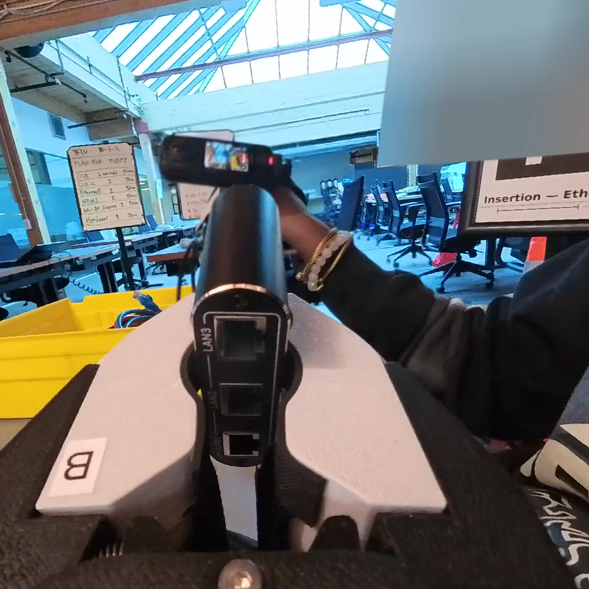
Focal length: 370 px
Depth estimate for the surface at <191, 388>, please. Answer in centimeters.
8.4 centimeters

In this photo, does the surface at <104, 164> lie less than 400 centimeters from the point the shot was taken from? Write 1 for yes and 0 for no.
1

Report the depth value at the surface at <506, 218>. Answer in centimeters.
67.4 centimeters

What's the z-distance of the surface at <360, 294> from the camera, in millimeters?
395 millimeters

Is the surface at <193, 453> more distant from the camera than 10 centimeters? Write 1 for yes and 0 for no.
0

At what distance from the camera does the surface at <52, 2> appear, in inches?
141.1 inches

